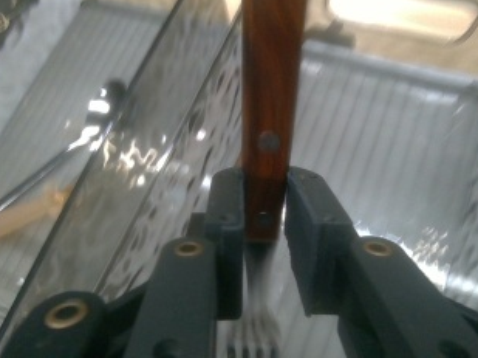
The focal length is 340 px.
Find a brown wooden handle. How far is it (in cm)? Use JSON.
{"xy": [273, 3], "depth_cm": 7.4}
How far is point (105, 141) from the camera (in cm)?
16.6
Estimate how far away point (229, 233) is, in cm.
7.0
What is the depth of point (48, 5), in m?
0.277
